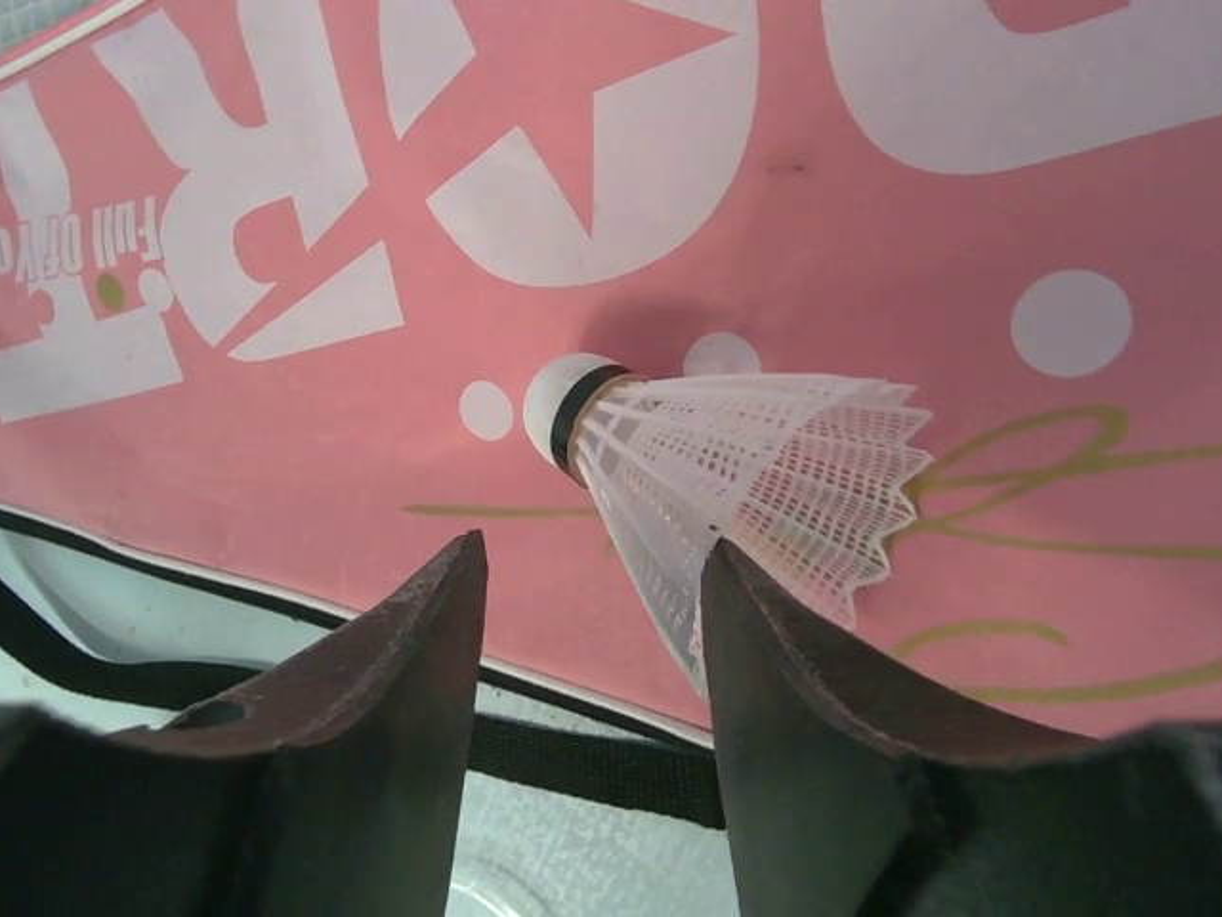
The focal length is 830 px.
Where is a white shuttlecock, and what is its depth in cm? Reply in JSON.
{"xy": [764, 459], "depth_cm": 14.2}
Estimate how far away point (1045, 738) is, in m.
0.066
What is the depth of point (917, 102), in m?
0.147
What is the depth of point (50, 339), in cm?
26.9
